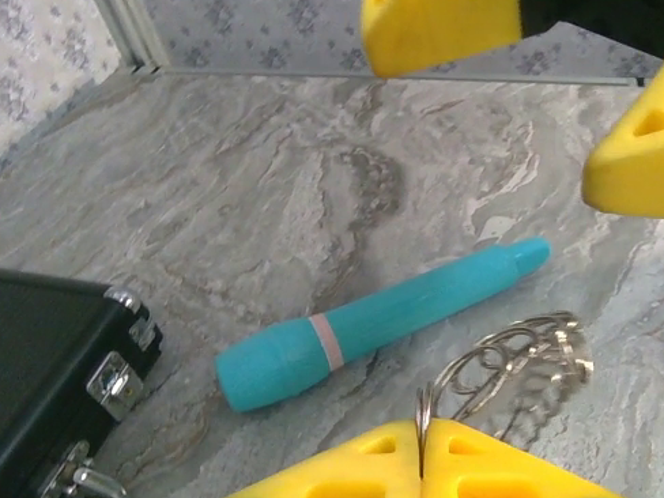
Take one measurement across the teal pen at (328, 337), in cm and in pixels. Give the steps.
Real span ≈ 21.8 cm
Endpoints: (222, 390), (521, 241)
Span in pixels = √((521 − 222)² + (390 − 241)²) = 334 px
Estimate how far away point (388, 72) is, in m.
0.149
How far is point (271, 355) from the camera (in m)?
0.308
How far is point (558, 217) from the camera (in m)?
0.430
